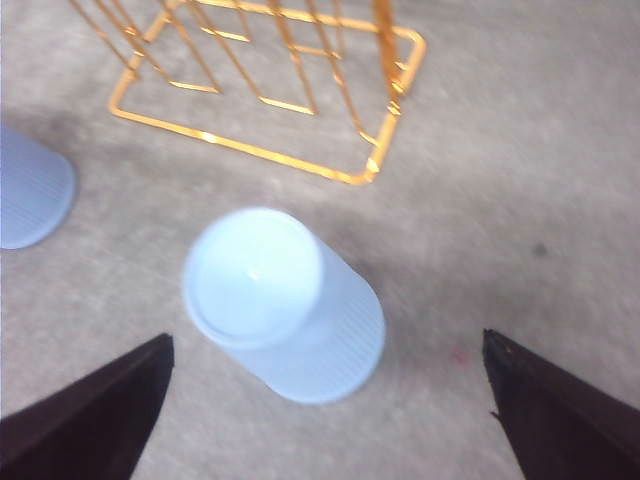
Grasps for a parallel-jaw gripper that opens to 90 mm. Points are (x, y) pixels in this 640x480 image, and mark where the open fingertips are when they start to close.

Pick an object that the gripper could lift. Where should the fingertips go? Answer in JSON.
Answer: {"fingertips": [[230, 382], [346, 240]]}

